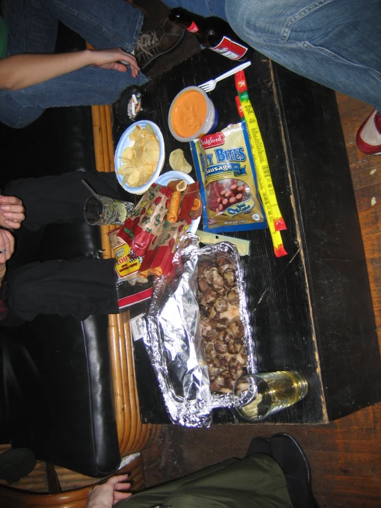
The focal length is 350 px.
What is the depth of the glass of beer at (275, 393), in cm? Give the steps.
Opposite edges: (234, 398), (308, 389)
True span: about 22.1 cm
Span in the image = sqrt((308 - 234)^2 + (398 - 389)^2) = 75 px
Depth = focal length * true span / span in the image = 350 * 22.1 / 75 = 103.1 cm
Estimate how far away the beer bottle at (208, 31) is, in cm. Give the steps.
Opposite edges: (169, 13), (248, 49)
True span: about 29.6 cm
Span in the image = sqrt((248 - 169)^2 + (49 - 13)^2) = 87 px
Depth = focal length * true span / span in the image = 350 * 29.6 / 87 = 119.1 cm
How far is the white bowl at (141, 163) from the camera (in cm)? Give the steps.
Opposite edges: (139, 120), (139, 195)
True span: about 30.6 cm
Span in the image = 195 - 120 = 75 px
Depth = focal length * true span / span in the image = 350 * 30.6 / 75 = 142.8 cm
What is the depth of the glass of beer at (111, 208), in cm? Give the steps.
Opposite edges: (84, 207), (127, 218)
True span: about 18.6 cm
Span in the image = sqrt((127 - 84)^2 + (218 - 207)^2) = 44 px
Depth = focal length * true span / span in the image = 350 * 18.6 / 44 = 148.0 cm
